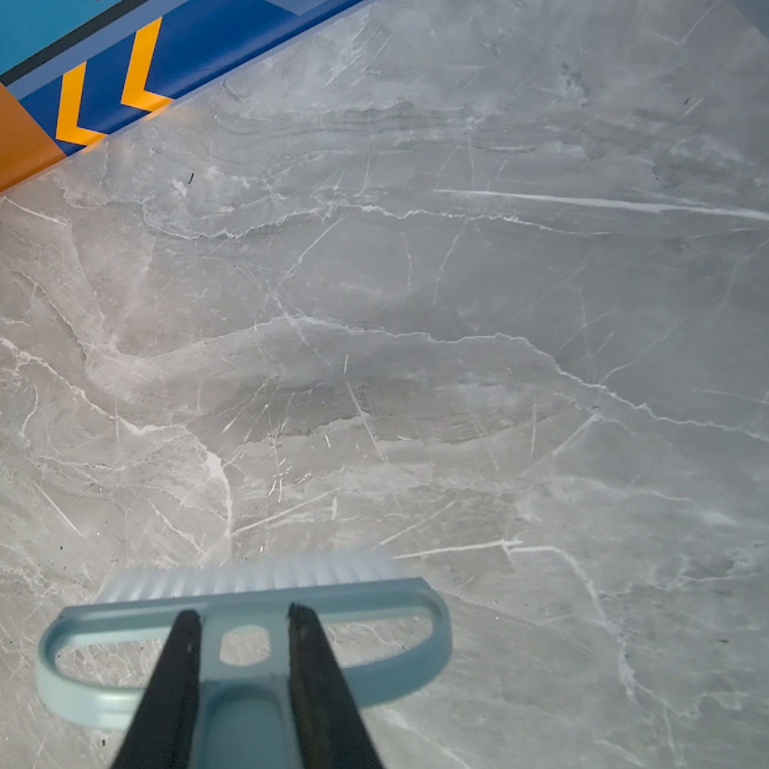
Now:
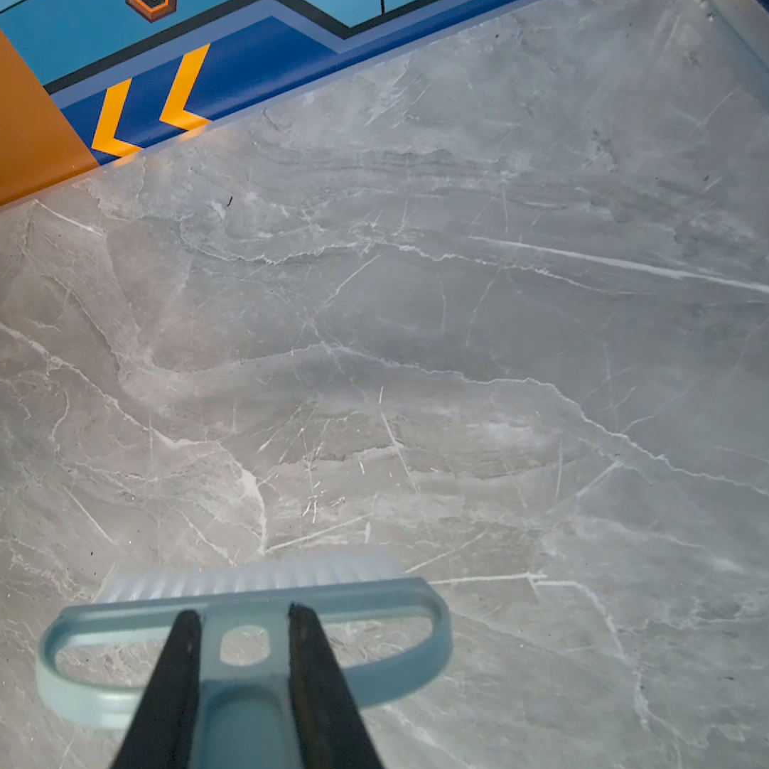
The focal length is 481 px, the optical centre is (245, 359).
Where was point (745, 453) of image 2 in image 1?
[735, 394]
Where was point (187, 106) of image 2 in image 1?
[148, 86]
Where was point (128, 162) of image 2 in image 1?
[92, 149]
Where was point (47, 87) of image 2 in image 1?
[1, 79]
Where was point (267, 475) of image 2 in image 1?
[232, 456]
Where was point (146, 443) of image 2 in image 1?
[113, 431]
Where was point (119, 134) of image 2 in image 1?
[82, 122]
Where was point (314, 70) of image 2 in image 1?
[275, 35]
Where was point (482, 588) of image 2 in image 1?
[454, 559]
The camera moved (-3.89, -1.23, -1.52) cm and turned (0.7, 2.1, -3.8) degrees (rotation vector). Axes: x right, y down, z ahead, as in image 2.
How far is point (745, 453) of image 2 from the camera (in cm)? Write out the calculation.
Match in image 1: (735, 394)
Lens distortion: small
With the camera's turn undone = (735, 394) rotated by (-0.7, -2.1, 3.8) degrees = (698, 429)
Disparity in x = 698 − 745 = -47 px
Pixels from centre = 698 − 245 = 453 px
Depth = (focal length × move right − pixels from centre × move ahead) ÷ disparity = (481 × (-3.89) − 453 × (-1.52)) ÷ (-47) = (-1871.09 − (-688.56)) ÷ (-47) = -1182.53 ÷ (-47) = 25.2 cm
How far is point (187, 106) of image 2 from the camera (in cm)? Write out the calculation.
Match in image 1: (148, 86)
Lens distortion: small, but non-square pixels can throw off triangulation
Depth ≈ 49.9 cm
